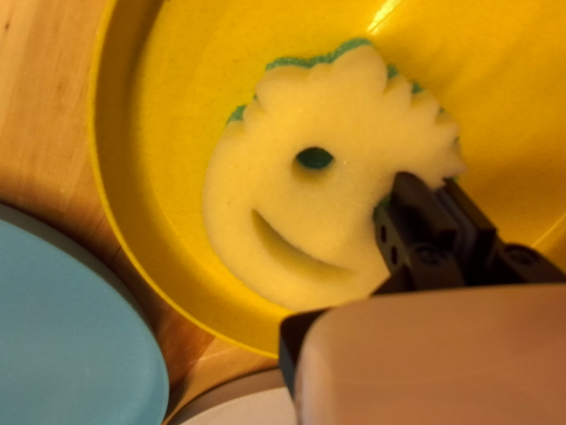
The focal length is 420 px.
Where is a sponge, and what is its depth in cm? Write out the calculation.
Location: (303, 213)
Endpoints: (246, 285), (396, 72)
Size in pixels = sqrt((396 - 246)^2 + (285 - 72)^2) = 261 px
Actual size: about 9.6 cm
Depth = focal length * actual size / size in pixels = 420 * 9.6 / 261 = 15.4 cm
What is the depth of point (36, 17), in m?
0.156
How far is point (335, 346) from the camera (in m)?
0.071
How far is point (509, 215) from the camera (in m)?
0.214
